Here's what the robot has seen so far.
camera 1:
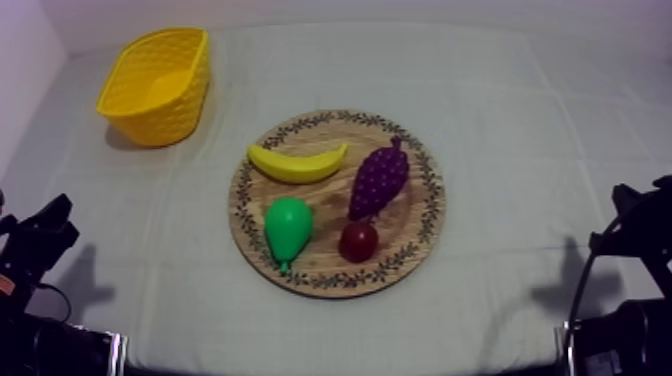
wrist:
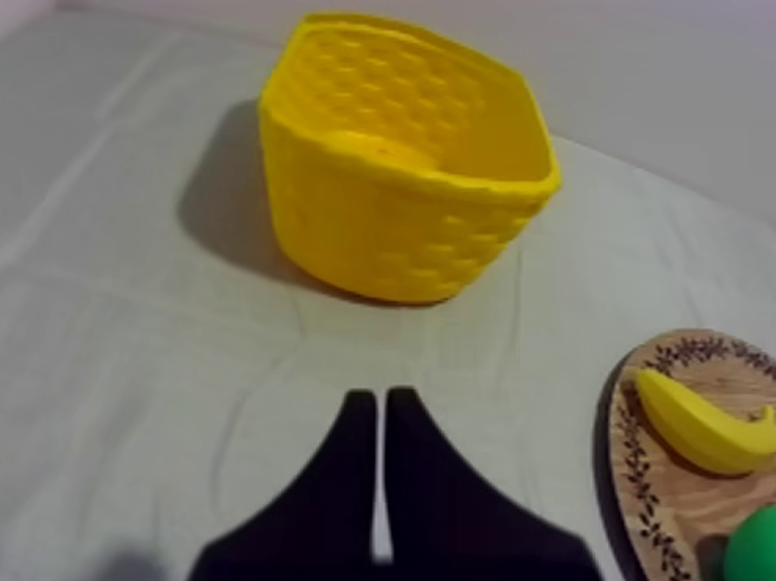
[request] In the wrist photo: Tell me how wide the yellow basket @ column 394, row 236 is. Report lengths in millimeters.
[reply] ~172 millimetres
